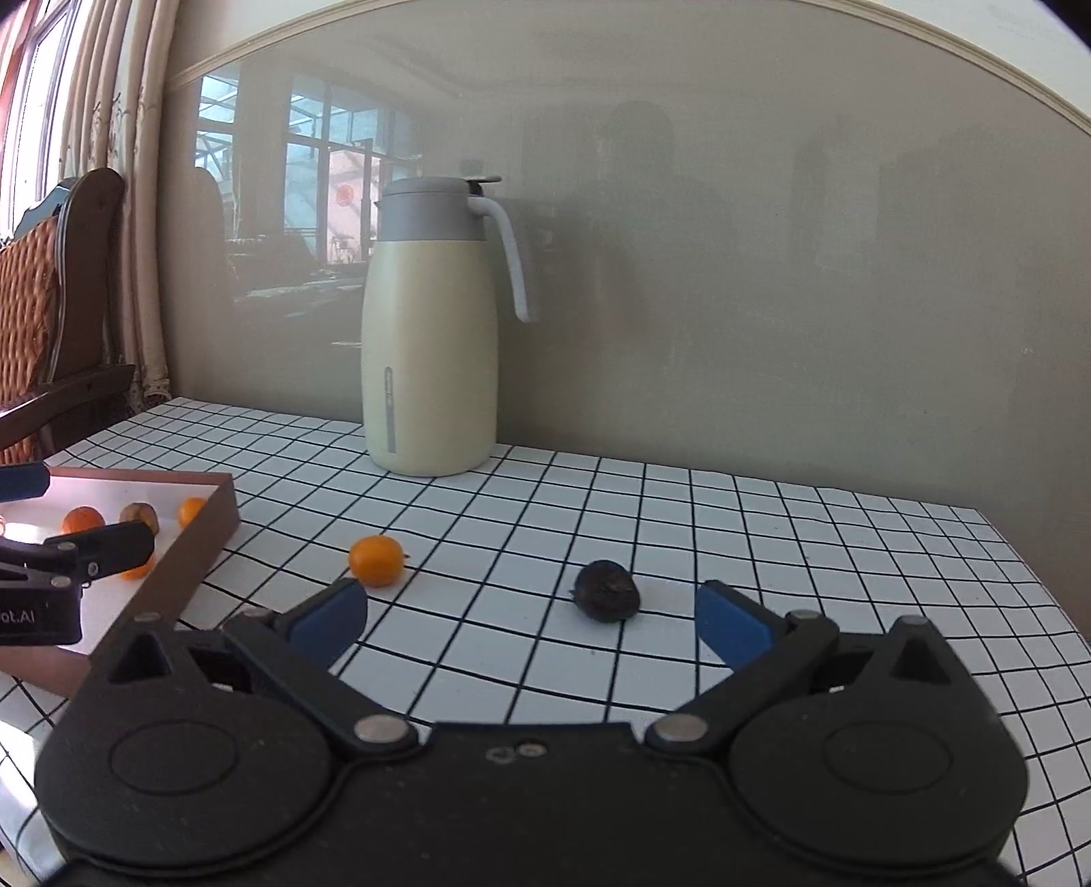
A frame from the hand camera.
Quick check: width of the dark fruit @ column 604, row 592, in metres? Around 0.039 m, I'd say.
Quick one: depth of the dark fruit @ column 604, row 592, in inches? Approximately 11.7 in.
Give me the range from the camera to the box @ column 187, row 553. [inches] Estimated at 11.1 in.
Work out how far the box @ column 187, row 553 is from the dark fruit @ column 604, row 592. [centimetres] Approximately 27.7 cm.
